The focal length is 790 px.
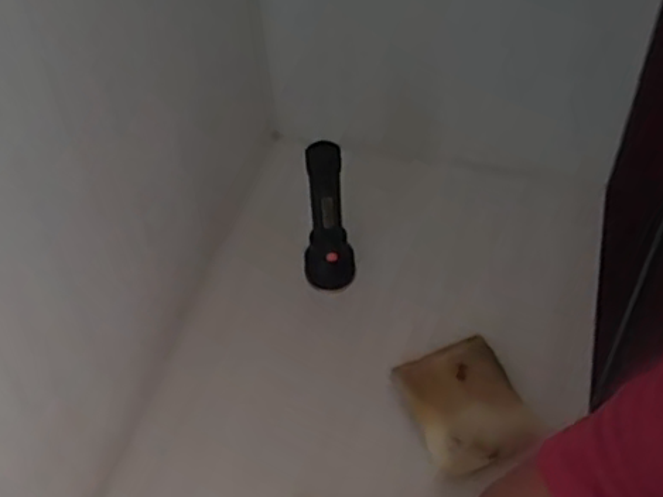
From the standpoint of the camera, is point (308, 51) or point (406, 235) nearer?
point (308, 51)

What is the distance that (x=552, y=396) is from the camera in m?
1.173

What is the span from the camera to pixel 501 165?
2.923ft

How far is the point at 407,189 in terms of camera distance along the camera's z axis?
956mm

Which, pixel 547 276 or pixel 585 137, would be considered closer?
pixel 585 137

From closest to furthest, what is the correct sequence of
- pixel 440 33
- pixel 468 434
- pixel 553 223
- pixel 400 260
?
pixel 468 434
pixel 440 33
pixel 553 223
pixel 400 260

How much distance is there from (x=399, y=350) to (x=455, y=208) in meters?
0.277

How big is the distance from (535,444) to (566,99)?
0.346 meters

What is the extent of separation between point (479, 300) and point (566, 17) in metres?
0.500

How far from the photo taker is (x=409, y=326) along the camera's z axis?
113.2 cm

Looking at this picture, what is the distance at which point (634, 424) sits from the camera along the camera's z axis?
18.17 inches

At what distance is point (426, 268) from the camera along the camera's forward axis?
1.062 metres

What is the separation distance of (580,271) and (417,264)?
204 millimetres

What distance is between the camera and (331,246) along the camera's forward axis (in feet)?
2.407

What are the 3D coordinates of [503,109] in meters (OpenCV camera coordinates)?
(0.176, -0.142, 0.816)

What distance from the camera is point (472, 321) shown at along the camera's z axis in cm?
112.0

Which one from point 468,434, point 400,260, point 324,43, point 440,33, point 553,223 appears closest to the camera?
point 468,434

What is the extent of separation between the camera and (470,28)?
724 millimetres

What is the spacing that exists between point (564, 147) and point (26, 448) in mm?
609

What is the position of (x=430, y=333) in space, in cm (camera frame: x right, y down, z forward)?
(14.1, 12.2, 114.0)

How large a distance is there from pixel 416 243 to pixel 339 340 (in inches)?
8.04

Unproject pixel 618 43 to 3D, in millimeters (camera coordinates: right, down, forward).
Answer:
(247, -177, 694)
